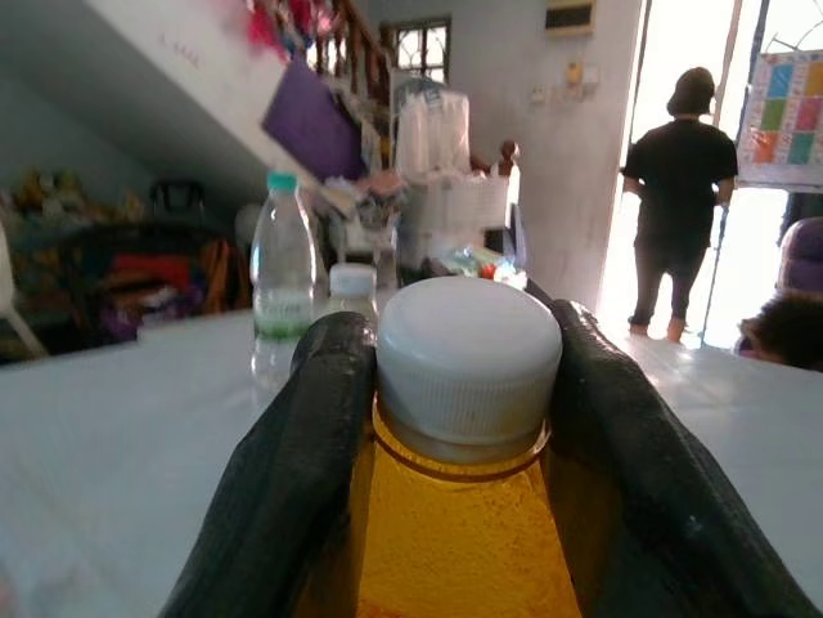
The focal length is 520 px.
1. How much is the width of the white cap?
2.6 centimetres
2. How far from the camera would you say the white cap is?
(A) 12.4 centimetres (B) 6.9 centimetres (C) 3.9 centimetres
B
3. The orange juice bottle — depth?
(A) 8.1 centimetres (B) 5.4 centimetres
A
